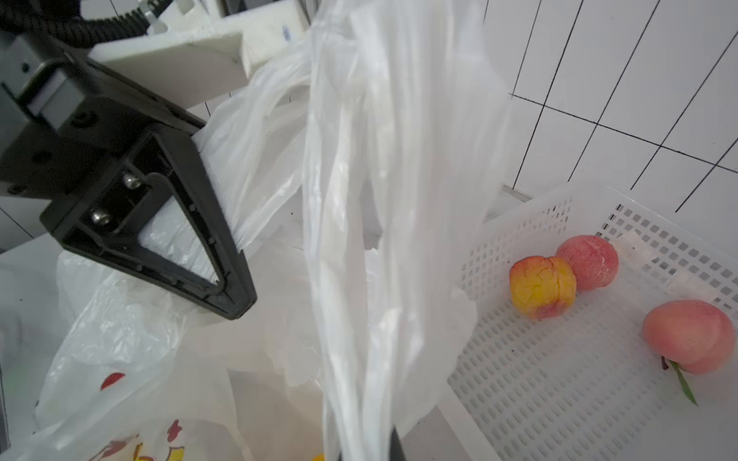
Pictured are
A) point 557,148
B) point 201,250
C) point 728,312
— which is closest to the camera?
point 201,250

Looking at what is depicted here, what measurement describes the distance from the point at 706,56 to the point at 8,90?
1.836 feet

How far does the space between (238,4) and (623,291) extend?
49.0 cm

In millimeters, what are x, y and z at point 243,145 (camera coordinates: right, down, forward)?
(-51, -32, 130)

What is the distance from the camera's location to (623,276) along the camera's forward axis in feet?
1.322

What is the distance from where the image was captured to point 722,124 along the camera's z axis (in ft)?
1.205

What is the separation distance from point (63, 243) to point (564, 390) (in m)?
0.425

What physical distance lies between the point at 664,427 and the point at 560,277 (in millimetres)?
161

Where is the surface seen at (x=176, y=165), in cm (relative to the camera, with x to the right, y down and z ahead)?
(-7.4, -2.3, 12.4)

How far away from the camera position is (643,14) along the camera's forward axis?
0.379 meters

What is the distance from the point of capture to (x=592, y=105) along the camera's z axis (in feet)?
1.483

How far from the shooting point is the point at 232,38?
0.133 m

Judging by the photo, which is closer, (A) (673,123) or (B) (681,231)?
(B) (681,231)

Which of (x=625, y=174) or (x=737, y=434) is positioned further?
(x=625, y=174)

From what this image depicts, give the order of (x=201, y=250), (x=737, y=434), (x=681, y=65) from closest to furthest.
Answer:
(x=201, y=250) → (x=737, y=434) → (x=681, y=65)

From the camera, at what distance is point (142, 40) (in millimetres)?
127

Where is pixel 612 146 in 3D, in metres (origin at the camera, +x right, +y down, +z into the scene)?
(0.339, -0.109, 0.453)

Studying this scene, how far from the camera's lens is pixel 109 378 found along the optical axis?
13.8 cm

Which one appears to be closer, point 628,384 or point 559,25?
point 628,384

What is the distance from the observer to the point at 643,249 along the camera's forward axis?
384mm

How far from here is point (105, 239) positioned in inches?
5.10

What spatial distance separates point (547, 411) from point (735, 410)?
172 mm

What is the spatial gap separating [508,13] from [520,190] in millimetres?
259
